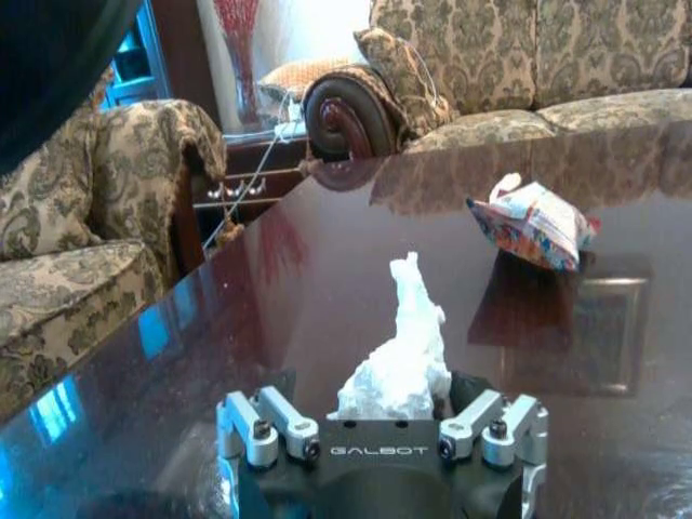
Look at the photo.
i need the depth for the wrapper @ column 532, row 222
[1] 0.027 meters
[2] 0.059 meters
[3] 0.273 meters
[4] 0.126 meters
3
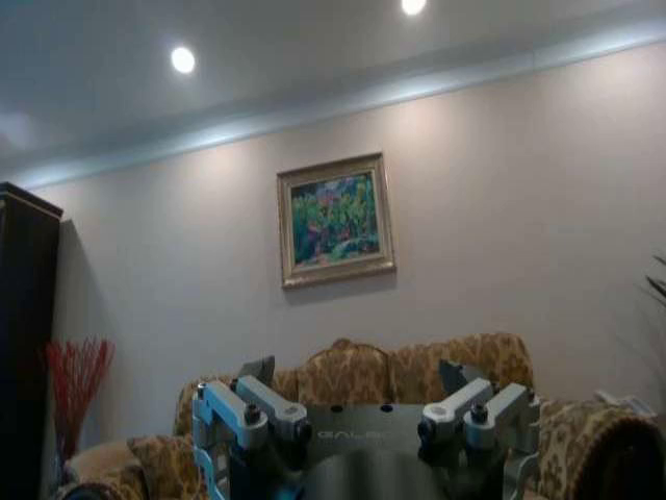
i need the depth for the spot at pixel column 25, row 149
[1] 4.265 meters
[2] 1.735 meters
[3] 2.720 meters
3
